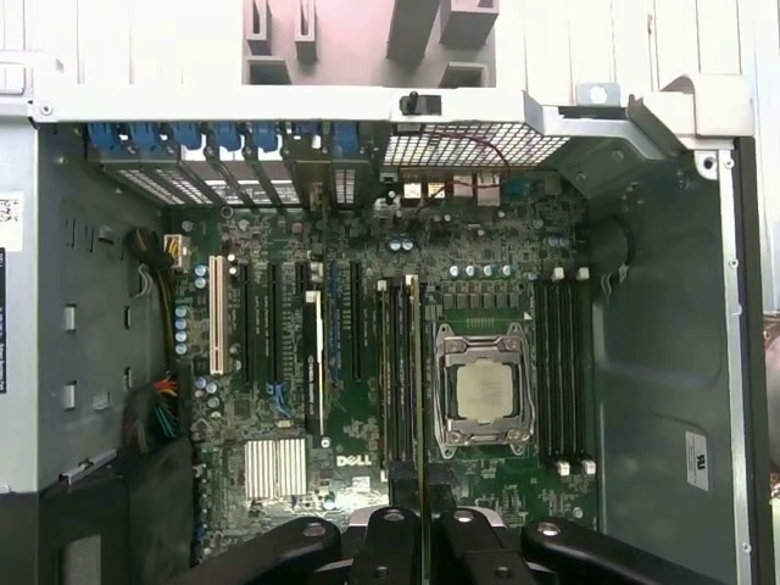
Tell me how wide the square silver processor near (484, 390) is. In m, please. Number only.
0.043

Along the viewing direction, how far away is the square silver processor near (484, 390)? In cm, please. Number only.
36.6

